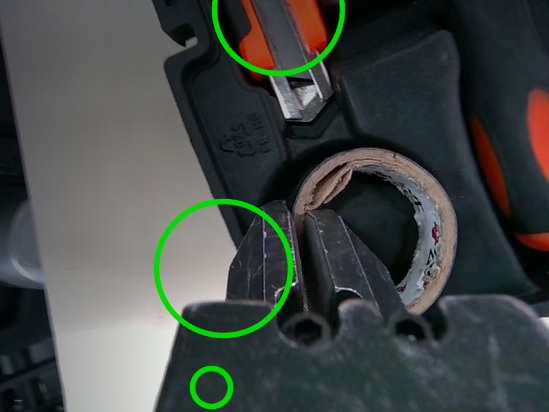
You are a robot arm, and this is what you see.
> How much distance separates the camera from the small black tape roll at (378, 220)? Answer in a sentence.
Along the camera's viewing axis, the small black tape roll at (378, 220) is 0.105 m out.
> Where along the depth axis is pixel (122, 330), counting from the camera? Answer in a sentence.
The distance from the camera to pixel (122, 330) comes out to 0.136 m.
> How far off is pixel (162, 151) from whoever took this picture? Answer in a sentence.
The camera depth at pixel (162, 151) is 0.133 m.
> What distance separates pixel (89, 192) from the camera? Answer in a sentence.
Pixel (89, 192) is at a depth of 0.140 m.
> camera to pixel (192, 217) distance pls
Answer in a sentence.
From the viewpoint of this photo, pixel (192, 217) is 0.130 m away.
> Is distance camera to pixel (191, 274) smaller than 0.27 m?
Yes.
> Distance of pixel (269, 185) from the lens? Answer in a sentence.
From the lens, pixel (269, 185) is about 0.106 m away.
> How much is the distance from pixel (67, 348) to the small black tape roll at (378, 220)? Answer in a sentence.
As the crow flies, pixel (67, 348) to the small black tape roll at (378, 220) is 0.136 m.
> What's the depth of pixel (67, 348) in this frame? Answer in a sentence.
The distance between the lens and pixel (67, 348) is 0.141 m.
